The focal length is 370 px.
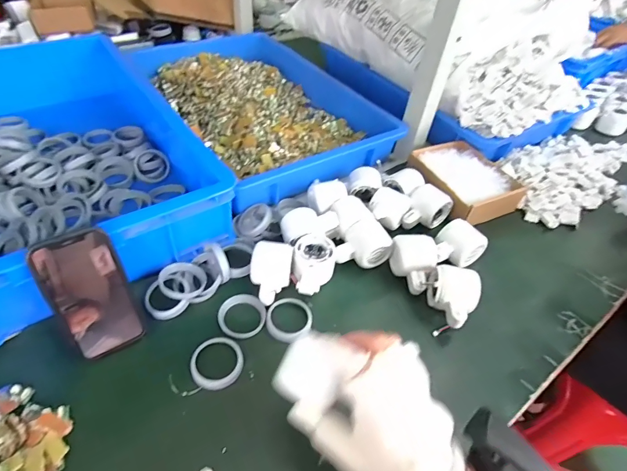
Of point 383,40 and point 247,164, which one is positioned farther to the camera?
point 383,40

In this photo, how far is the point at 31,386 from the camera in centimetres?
38.9

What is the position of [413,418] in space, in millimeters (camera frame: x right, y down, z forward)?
(78, 144, 293)

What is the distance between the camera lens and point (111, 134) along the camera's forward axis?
72.5 cm

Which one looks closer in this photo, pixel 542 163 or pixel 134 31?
pixel 542 163

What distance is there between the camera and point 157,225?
44.1cm

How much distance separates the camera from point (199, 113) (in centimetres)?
77.3

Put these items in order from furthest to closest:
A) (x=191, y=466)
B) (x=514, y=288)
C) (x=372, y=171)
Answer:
(x=372, y=171) > (x=514, y=288) > (x=191, y=466)

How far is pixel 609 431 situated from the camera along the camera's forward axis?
85.3 cm

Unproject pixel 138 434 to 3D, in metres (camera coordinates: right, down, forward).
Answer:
(-0.178, 0.201, 0.365)

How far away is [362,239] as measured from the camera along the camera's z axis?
0.541m

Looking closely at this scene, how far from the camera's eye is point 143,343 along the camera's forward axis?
1.441 feet

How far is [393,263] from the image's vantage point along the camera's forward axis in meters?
0.544

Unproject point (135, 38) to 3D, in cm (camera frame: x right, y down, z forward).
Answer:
(-53.5, -59.1, 108.2)

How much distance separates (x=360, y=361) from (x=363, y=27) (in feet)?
2.641

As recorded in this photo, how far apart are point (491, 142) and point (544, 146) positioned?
0.727 ft

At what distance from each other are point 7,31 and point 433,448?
1.339 m

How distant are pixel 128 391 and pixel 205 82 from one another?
0.647m

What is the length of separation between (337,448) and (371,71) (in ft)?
2.696

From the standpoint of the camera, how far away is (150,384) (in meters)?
0.406

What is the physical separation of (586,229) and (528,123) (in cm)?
22.4

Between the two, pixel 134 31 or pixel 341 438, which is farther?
pixel 134 31

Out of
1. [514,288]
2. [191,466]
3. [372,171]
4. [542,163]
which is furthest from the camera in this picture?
[542,163]
